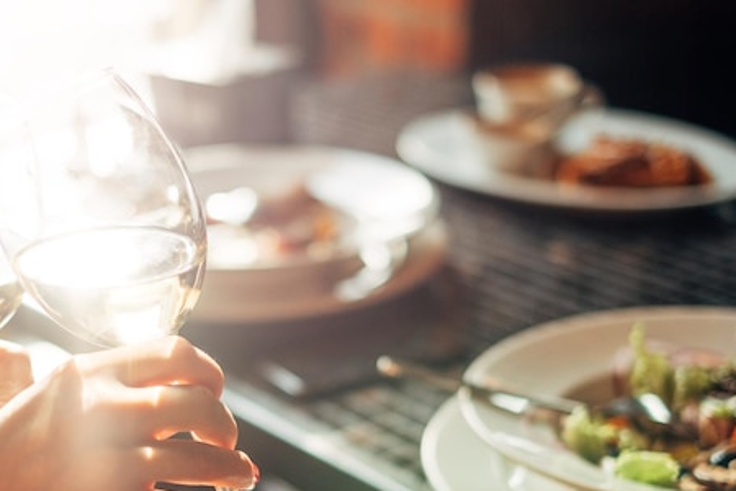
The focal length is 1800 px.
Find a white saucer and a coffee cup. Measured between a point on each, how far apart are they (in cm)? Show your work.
White saucer: pixel (475, 175), depth: about 124.9 cm
Coffee cup: pixel (532, 94), depth: about 134.9 cm
Gap across the image: about 8.9 cm
Depth gap = 134.9 - 124.9 = 10.0 cm
Total distance = sqrt(gap across the image^2 + depth gap^2) = sqrt(8.9^2 + 10.0^2) = 13.4 cm
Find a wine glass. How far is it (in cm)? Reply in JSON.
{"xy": [123, 267], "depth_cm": 69.8}
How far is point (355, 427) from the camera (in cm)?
87.6
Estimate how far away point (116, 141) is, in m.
0.71
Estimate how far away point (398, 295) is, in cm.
103.9
